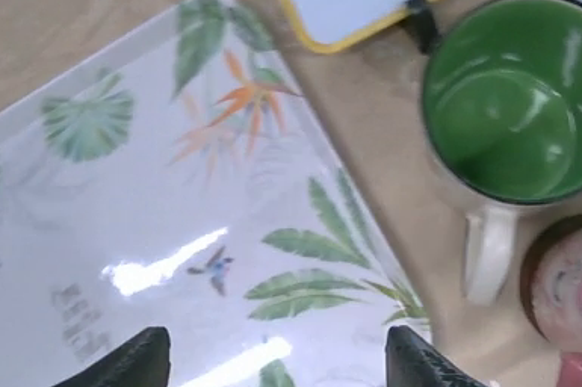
The green-lined cup appears at a camera distance of 324 millimeters.
Centering the tool tip on the green-lined cup calls for a sideways translation of 133 millimeters right.
To be level with the leaf-patterned tray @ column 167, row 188, the gripper must still advance 223 millimeters.
With the gripper as reference, the leaf-patterned tray sits to the left.
